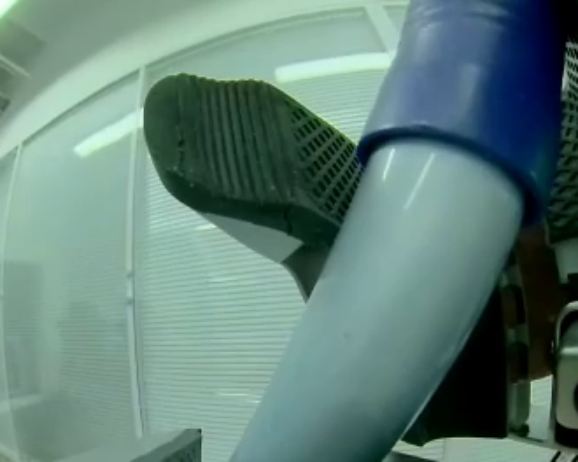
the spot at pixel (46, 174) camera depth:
51.5 in
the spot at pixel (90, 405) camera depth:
33.5 in
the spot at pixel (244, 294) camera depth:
36.0 in
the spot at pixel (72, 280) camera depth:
41.2 in
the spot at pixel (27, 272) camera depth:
44.6 in
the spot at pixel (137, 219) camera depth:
42.1 in
